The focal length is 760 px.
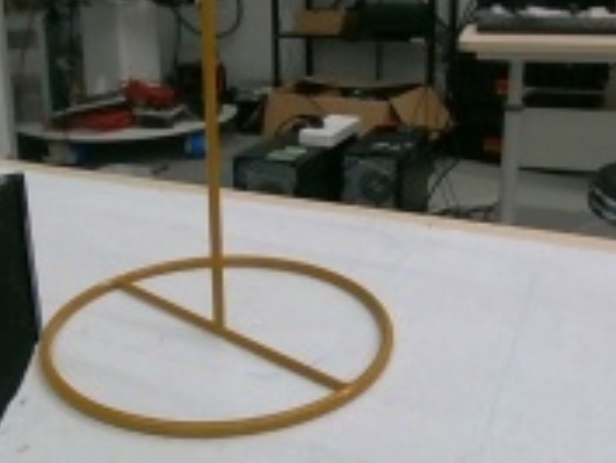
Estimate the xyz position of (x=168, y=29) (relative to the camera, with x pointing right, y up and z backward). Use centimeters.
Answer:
(-63.4, 91.7, -334.7)

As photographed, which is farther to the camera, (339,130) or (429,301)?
(339,130)

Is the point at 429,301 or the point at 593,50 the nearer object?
the point at 429,301

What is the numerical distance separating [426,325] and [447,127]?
8.367ft

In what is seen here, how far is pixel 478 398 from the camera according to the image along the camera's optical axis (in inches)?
12.02

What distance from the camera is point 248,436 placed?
0.280 m

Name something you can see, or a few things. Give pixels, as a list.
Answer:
- stand (210,280)

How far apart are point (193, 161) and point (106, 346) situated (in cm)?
268.9

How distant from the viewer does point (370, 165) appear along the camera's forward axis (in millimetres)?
1792

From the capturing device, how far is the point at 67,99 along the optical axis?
2.986m

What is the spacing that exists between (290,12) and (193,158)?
892 mm

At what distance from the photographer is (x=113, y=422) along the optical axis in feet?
0.934

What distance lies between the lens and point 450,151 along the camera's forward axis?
293.3 cm

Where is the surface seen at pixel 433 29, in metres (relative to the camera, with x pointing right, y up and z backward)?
(0.492, 0.801, -2.976)

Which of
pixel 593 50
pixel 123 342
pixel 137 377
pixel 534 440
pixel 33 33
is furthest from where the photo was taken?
pixel 33 33

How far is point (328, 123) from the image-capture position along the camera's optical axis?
190.3 centimetres

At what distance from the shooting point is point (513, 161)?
181.6cm

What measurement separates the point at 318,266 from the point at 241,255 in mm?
45
